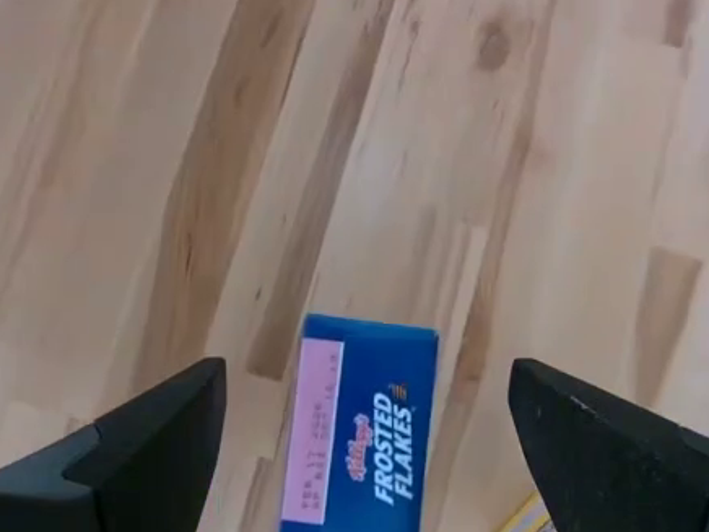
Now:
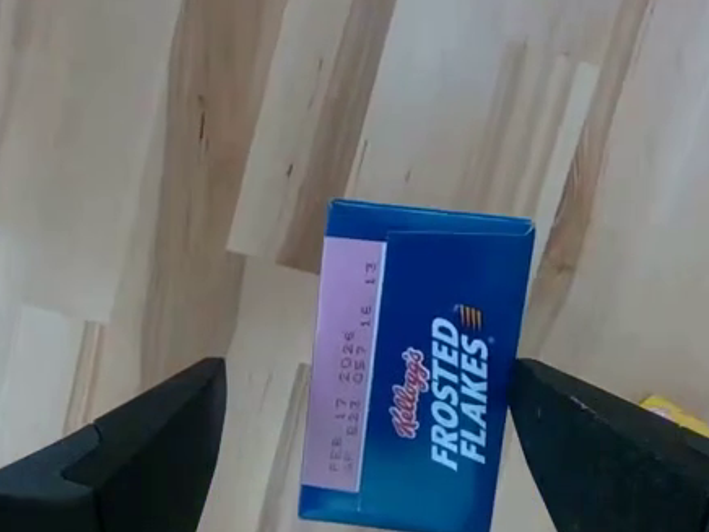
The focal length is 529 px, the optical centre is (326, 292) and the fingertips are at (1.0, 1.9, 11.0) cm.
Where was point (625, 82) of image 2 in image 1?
[506, 240]
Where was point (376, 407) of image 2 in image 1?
[336, 458]
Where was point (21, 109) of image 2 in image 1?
[39, 236]
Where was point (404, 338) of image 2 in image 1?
[356, 407]
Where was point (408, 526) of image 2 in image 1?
out of view
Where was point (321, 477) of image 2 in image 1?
[296, 513]
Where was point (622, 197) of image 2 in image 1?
[511, 324]
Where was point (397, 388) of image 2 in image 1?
[351, 442]
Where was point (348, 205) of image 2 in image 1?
[323, 319]
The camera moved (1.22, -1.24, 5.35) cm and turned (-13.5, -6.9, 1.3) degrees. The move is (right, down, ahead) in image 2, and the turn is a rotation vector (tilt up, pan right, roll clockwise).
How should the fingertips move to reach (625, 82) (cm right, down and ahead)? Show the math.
Same point in image 1: (506, 240)
Lens distortion: small
Without the rotation = (506, 240) rotated by (13.5, 6.9, -1.3) degrees = (590, 97)
Disparity in x = 590 - 625 = -35 px
Pixels from centre = 590 - 326 = 264 px
Depth = (focal length · move right - pixels from centre · move ahead) / disparity = (529 · 1.22 - 264 · 5.35) / (-35) = (645.38 - 1412.4) / (-35) = -767.02 / (-35) = 21.9 cm
Right of the camera ≈ 12.5 cm
Down from the camera ≈ -8.8 cm
Offset = (right, down, depth) - fingertips = (12.5, -8.8, 21.9) - (1.0, 1.9, 11.0) = (11.5, -10.7, 10.9) cm
Would closing now pinch that exact spot? no
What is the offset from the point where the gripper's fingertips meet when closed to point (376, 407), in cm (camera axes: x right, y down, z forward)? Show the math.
Same point in image 1: (336, 458)
Lens distortion: small
Without the rotation = (336, 458) rotated by (13.5, 6.9, -1.3) degrees = (401, 328)
Disparity in y = 328 - 407 = -79 px
Pixels from centre = 328 - 292 = 36 px
Depth = (focal length · move down - pixels from centre · move ahead) / disparity = (529 · (-1.24) - 36 · 5.35) / (-79) = (-655.96 - 192.6) / (-79) = -848.56 / (-79) = 10.7 cm
Right of the camera = (x - centre x) · depth / focal length = (376 - 326) · 10.7 / 529 = 1.0 cm
Down from the camera = (y - centre y) · depth / focal length = (407 - 292) · 10.7 / 529 = 2.3 cm
Offset = (right, down, depth) - fingertips = (1.0, 2.3, 10.7) - (1.0, 1.9, 11.0) = (0.0, 0.4, -0.3) cm
Would closing now pinch that exact spot? yes
